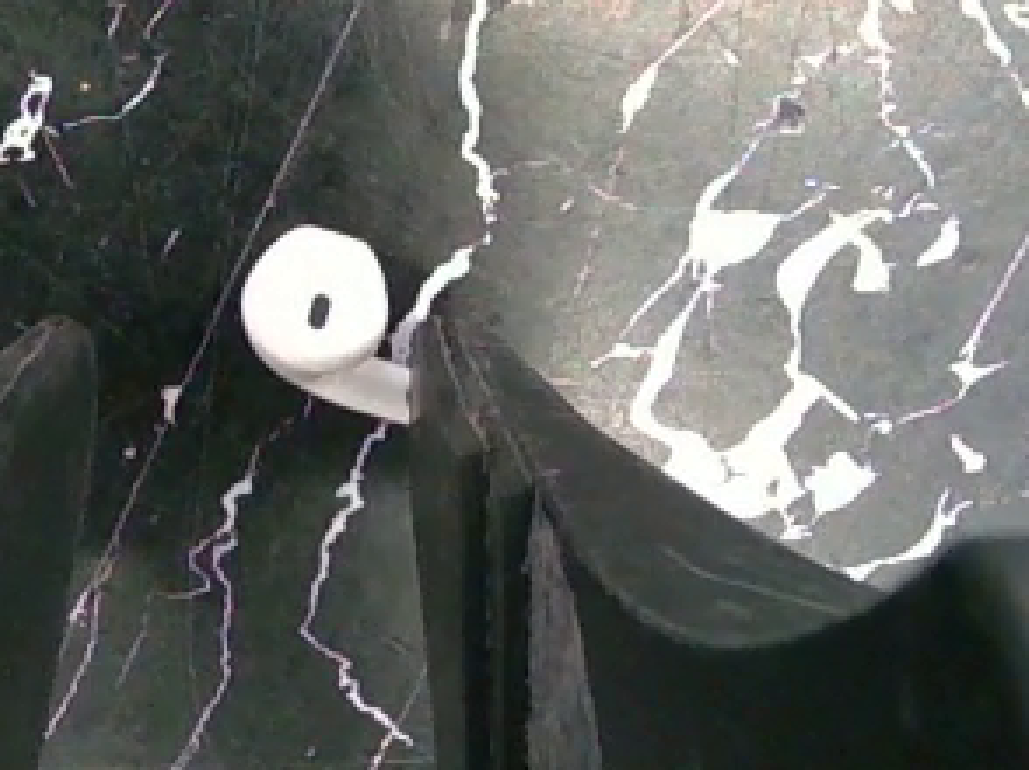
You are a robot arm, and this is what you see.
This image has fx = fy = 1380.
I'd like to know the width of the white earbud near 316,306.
0.6 inches
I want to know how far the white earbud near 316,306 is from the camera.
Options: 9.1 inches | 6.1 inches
6.1 inches
